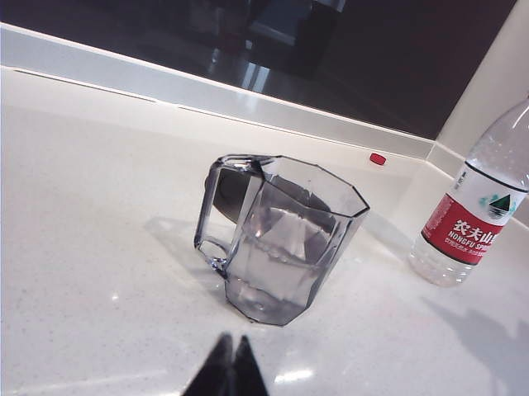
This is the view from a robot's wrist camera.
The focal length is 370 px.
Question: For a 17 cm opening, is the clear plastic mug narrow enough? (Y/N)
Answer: Y.

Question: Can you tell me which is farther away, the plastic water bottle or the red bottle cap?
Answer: The red bottle cap.

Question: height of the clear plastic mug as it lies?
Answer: 10 cm.

